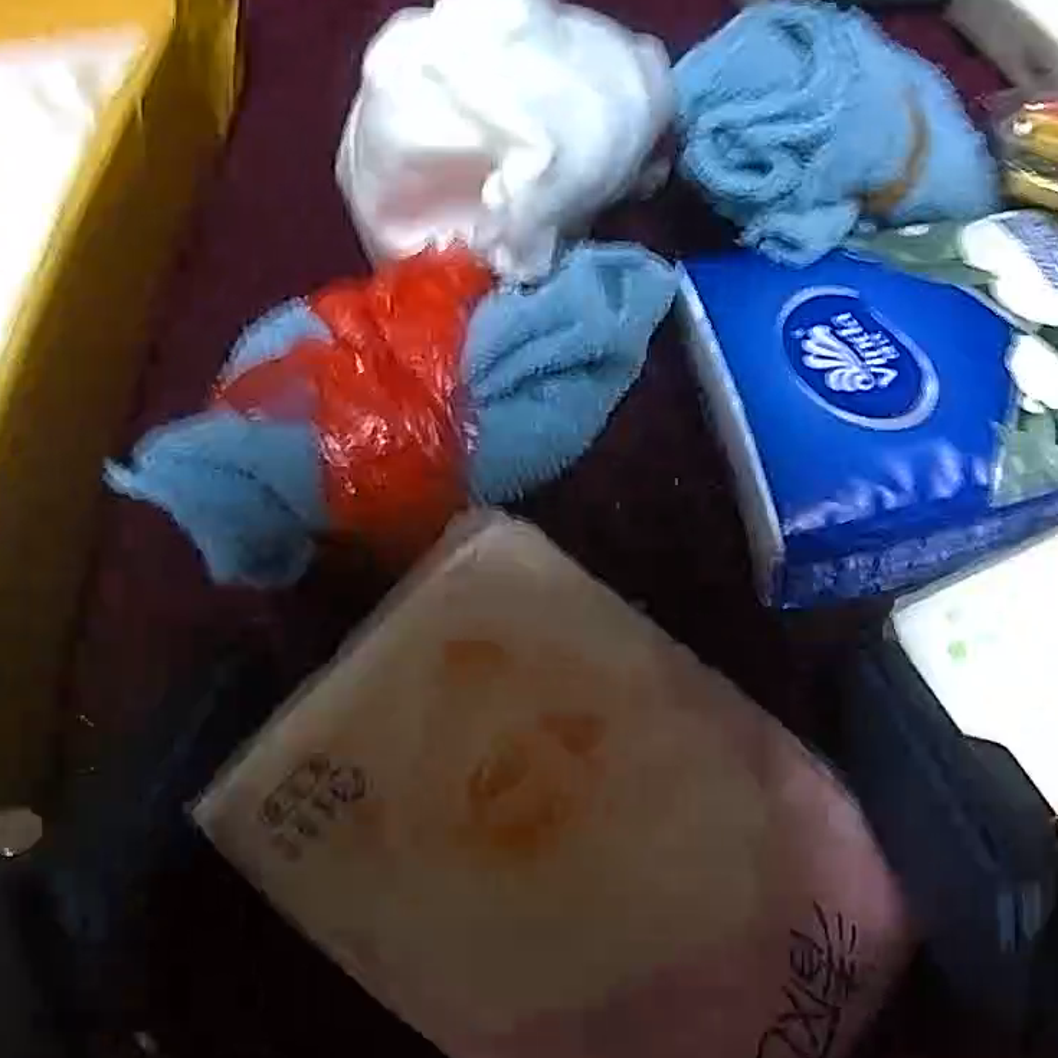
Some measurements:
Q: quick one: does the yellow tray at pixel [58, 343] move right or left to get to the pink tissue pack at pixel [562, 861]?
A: Right
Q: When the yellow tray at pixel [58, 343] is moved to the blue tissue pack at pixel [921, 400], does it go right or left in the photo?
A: Right
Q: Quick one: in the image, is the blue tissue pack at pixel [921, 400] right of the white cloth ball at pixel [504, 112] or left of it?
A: Right
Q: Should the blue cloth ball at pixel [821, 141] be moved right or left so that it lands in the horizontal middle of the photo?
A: Left
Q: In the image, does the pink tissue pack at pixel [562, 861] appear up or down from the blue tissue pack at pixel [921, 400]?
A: Down
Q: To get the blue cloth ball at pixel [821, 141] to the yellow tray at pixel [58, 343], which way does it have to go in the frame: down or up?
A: Down
